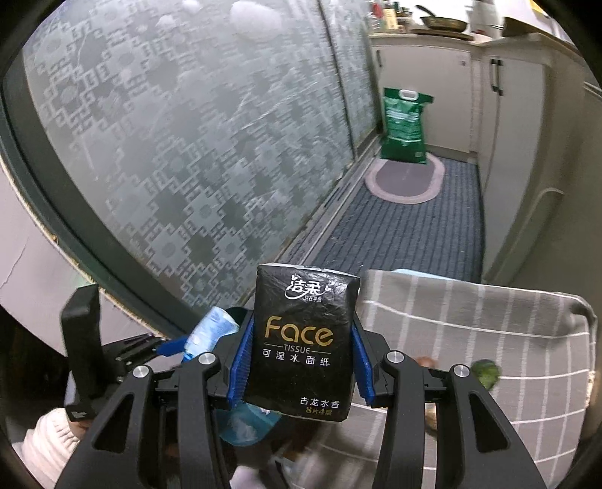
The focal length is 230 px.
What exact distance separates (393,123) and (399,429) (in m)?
1.315

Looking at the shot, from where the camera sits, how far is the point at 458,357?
0.143 metres

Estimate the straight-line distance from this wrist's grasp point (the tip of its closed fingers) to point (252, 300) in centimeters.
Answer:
53.7

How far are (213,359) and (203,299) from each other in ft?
1.539

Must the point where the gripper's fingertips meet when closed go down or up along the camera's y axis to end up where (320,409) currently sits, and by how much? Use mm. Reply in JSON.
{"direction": "down", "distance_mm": 32}

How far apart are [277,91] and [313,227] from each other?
46.8 cm

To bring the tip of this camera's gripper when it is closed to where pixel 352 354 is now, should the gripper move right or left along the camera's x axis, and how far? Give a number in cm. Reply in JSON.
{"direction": "right", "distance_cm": 2.2}

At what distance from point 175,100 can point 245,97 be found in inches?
6.95

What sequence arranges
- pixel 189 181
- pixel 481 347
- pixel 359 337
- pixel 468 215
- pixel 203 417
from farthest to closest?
pixel 468 215
pixel 189 181
pixel 481 347
pixel 359 337
pixel 203 417

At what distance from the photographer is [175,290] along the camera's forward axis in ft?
1.393

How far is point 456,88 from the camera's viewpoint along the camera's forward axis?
736 millimetres

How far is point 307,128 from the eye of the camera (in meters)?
0.639

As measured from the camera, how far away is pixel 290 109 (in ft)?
1.807

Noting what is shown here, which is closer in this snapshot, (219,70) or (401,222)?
(219,70)

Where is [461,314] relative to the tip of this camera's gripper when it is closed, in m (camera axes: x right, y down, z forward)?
(0.135, 0.015, 0.027)

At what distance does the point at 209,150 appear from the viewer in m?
0.403

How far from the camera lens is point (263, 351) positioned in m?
0.098

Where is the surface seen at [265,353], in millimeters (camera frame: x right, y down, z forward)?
(-16, 45, 97)

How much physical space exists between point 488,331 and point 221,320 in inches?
9.91

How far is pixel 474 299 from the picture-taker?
152 mm

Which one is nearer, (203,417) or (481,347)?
(203,417)

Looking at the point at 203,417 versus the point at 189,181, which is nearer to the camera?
the point at 203,417

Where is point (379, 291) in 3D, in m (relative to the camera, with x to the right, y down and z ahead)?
(0.066, 0.031, 0.182)

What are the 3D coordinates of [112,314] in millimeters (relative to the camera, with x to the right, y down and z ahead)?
(-307, 99, 274)

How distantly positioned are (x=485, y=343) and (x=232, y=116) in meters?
0.555

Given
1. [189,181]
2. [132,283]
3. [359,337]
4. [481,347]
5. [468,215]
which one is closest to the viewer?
[359,337]

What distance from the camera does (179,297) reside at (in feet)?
1.430
